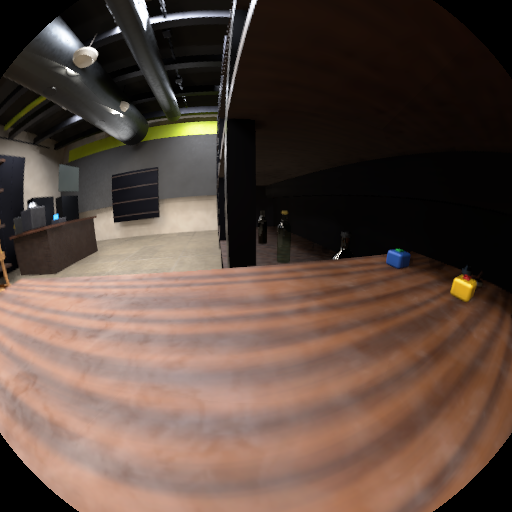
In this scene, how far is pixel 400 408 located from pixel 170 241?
5.177 m

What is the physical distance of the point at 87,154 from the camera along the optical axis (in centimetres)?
419.4

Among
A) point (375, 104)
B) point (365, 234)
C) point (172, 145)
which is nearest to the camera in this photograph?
point (375, 104)

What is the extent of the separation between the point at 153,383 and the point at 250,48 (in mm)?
495

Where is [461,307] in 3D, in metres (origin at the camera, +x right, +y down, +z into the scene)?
(0.361, 0.091, 0.176)

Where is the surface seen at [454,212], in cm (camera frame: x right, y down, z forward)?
(100.6, -22.0, 54.6)

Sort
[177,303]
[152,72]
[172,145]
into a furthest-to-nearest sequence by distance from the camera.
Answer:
1. [172,145]
2. [152,72]
3. [177,303]

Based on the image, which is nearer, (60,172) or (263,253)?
(263,253)

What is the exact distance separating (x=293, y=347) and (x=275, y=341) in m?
0.021

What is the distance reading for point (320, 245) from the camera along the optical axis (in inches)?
76.81

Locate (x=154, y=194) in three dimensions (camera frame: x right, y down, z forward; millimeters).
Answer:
(-3306, -2003, 5272)

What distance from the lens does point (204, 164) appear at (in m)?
5.469

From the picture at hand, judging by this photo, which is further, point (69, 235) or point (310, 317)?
point (69, 235)

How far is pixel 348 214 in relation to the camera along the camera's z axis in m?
1.472

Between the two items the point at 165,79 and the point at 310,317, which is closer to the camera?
the point at 310,317

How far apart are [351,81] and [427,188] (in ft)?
2.102

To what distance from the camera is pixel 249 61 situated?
22.8 centimetres

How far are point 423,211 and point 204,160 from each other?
239.76 inches

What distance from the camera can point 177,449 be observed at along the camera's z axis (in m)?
0.067

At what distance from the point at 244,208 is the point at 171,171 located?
600.3 centimetres

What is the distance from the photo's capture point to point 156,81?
2.172m

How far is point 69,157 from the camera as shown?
3.938 m

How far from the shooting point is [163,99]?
2927 mm
